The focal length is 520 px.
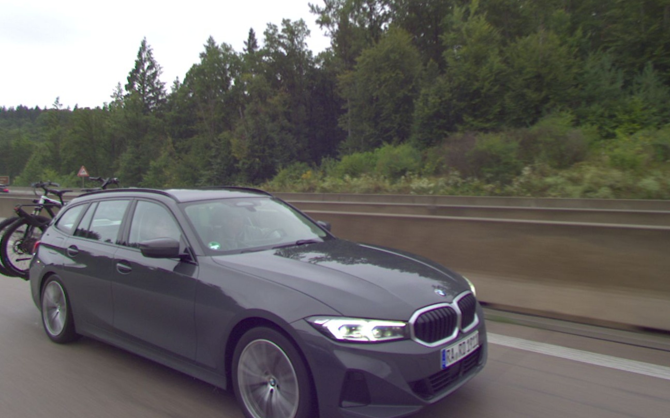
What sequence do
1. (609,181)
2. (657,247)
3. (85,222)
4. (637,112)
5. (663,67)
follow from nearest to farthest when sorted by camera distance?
(657,247)
(85,222)
(609,181)
(637,112)
(663,67)

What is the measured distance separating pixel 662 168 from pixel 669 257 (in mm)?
23943

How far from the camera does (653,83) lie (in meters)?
40.0

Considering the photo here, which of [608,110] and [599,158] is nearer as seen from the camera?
[599,158]

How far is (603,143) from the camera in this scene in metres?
37.3

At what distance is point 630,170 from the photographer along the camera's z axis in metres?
26.6

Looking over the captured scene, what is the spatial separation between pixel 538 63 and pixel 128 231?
4330cm

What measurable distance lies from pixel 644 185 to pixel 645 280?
22.6 meters

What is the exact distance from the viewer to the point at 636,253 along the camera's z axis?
17.8 feet

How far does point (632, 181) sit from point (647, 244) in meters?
23.2

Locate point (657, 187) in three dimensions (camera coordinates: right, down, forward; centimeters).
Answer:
(1444, -103, 2448)

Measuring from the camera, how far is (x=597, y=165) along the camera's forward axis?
28.7 metres

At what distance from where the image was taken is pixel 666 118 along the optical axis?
39.1 m

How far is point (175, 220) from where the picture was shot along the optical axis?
6092 millimetres

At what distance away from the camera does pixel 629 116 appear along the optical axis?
130 ft

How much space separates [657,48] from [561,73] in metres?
9.86

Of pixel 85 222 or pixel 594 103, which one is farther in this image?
pixel 594 103

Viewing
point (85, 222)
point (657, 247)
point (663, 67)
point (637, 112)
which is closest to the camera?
point (657, 247)

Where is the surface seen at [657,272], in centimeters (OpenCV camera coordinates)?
(310, 58, 533)

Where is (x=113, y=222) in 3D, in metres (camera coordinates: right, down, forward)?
(-2.85, 0.16, 6.41)

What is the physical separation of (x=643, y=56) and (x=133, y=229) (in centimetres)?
4926

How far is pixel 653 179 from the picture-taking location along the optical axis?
2468cm

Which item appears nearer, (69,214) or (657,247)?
(657,247)
